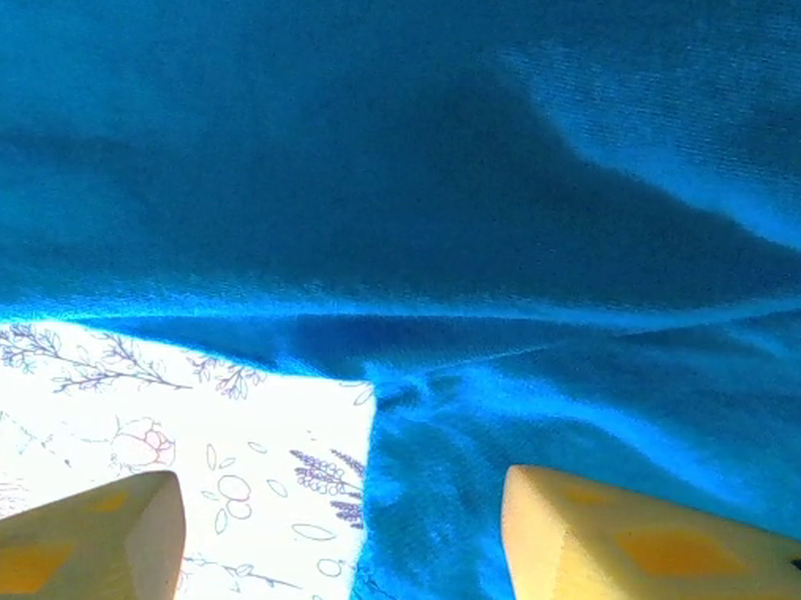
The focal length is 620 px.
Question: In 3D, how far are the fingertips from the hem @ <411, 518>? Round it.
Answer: 5cm in a straight line.

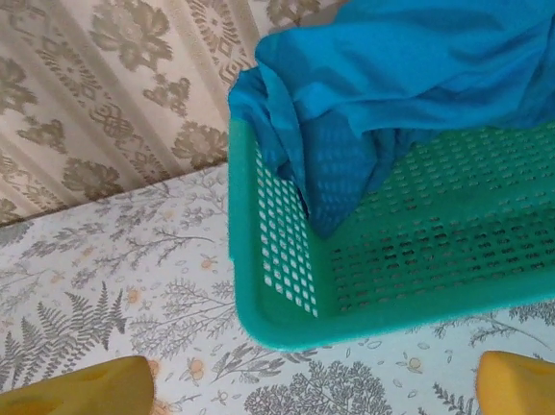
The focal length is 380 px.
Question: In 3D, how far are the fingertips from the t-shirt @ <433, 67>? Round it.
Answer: 24cm in a straight line.

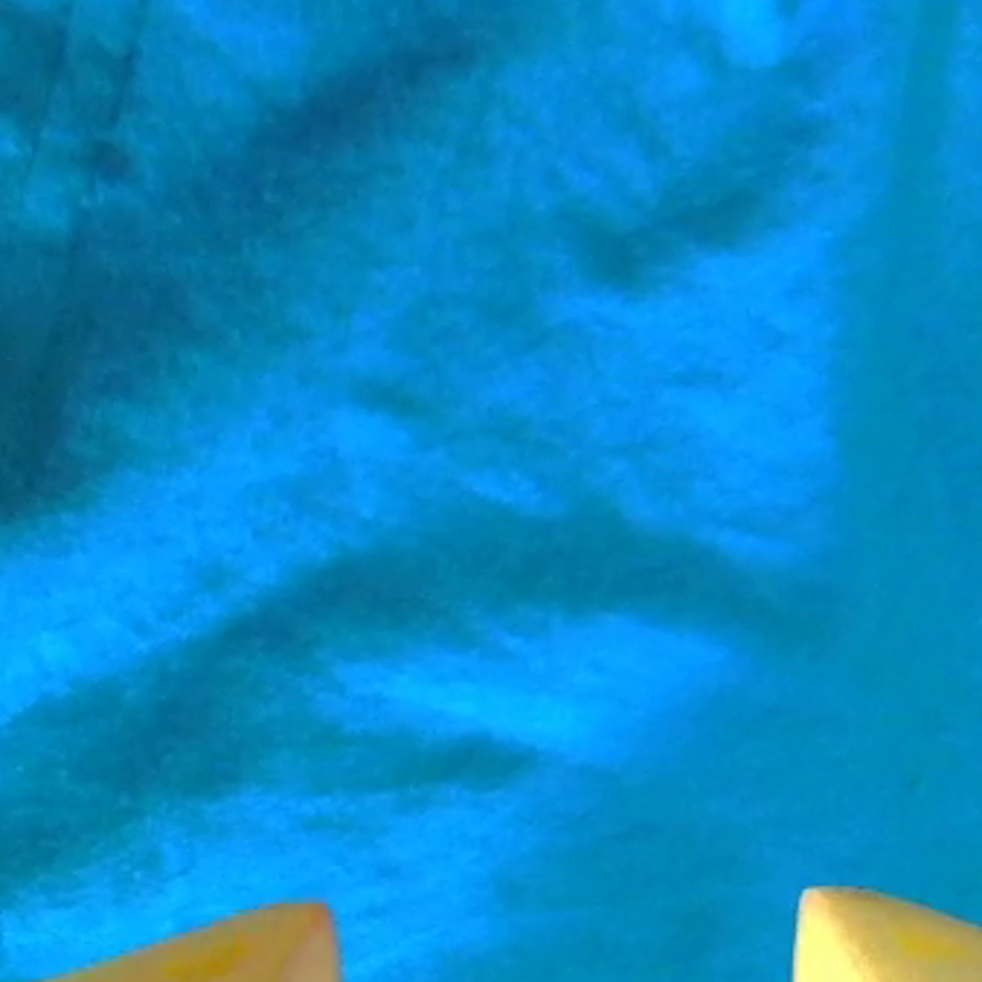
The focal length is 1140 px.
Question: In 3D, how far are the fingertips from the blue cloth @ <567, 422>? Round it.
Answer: 8cm in a straight line.

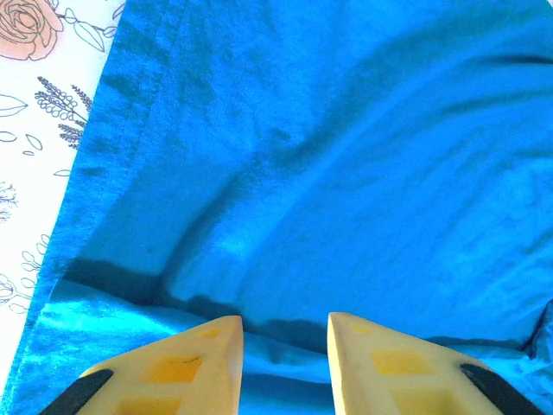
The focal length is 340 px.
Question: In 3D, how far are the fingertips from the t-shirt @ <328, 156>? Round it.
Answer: 11cm in a straight line.

